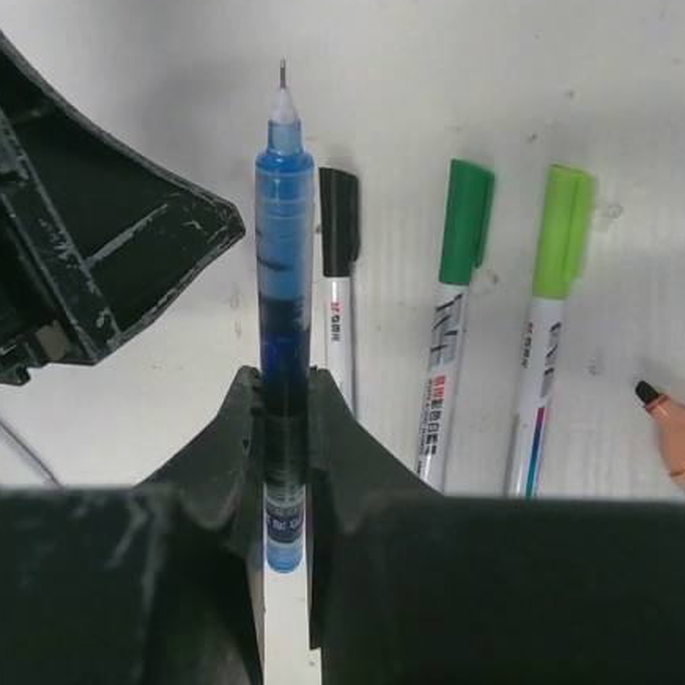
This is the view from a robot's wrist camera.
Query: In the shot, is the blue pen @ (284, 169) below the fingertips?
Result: no
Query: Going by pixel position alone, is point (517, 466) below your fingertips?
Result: yes
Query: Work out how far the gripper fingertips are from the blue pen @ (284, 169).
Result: 6.9 centimeters
